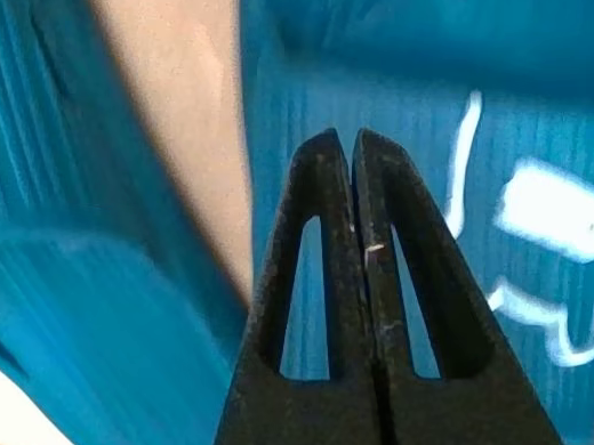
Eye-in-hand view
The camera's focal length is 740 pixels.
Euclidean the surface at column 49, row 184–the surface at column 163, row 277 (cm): 5.3
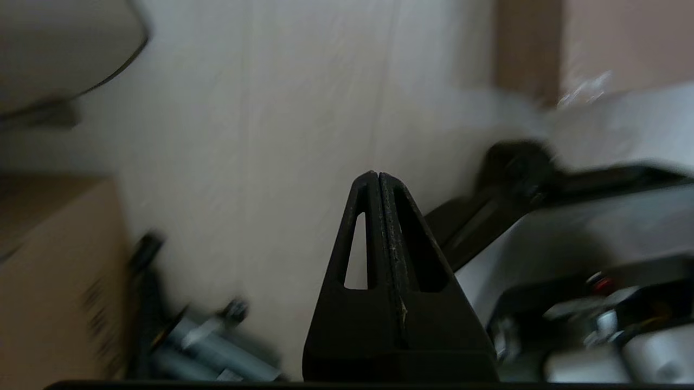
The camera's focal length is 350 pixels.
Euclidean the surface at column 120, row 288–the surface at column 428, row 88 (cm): 59.2
